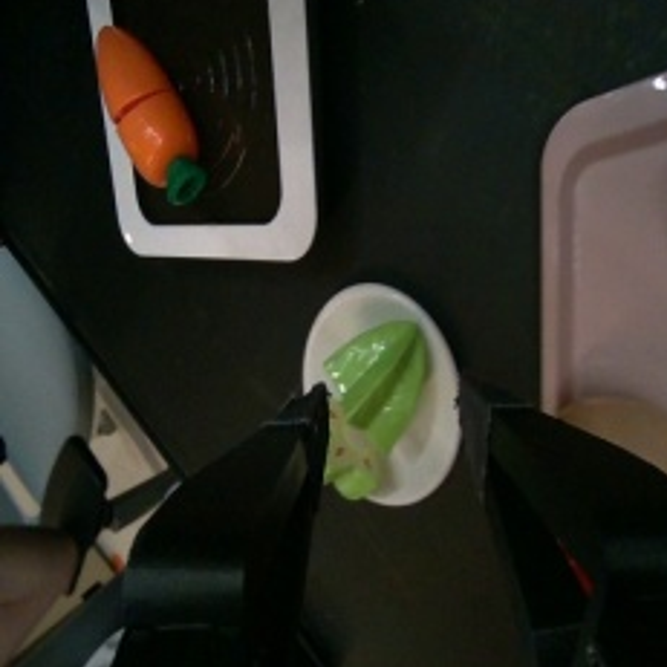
width of the carrot? I need it in metres. -> 0.031
If I'm looking through this camera, how far away is the carrot? I need it in metres. -> 0.221
How far away does the starfruit sit from the point where this was shot? I need it in metres. -> 0.220
Say how far the carrot at (140, 93) is from the starfruit at (371, 394). I need it in metres. -> 0.158
